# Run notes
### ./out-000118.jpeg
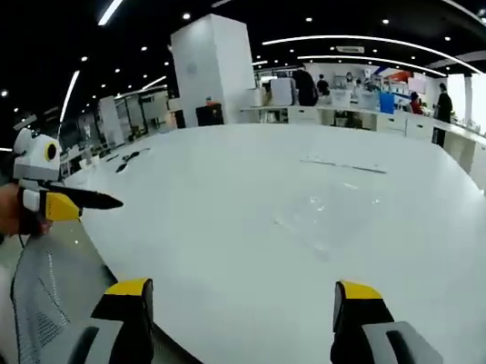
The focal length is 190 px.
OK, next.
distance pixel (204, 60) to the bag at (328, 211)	319.0 cm
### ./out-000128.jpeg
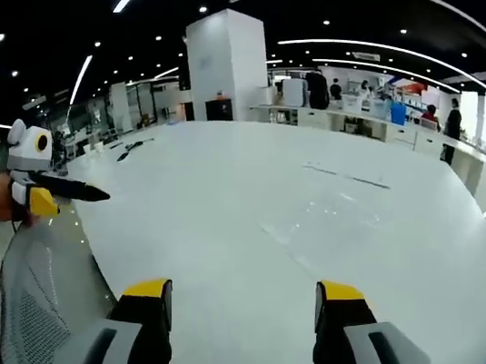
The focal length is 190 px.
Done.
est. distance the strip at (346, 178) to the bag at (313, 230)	25.6 cm
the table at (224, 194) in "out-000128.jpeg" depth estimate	45.4 cm
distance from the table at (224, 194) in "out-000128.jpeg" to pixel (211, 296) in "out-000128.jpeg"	26.8 cm
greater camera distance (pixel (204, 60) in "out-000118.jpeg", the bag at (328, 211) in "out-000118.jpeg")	Pixel (204, 60) in "out-000118.jpeg"
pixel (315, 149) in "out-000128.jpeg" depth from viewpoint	71.6 cm
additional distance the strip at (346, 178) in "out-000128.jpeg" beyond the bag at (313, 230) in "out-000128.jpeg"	16.9 cm
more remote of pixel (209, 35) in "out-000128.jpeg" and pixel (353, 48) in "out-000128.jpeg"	Pixel (353, 48) in "out-000128.jpeg"
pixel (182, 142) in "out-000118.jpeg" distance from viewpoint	110.2 cm
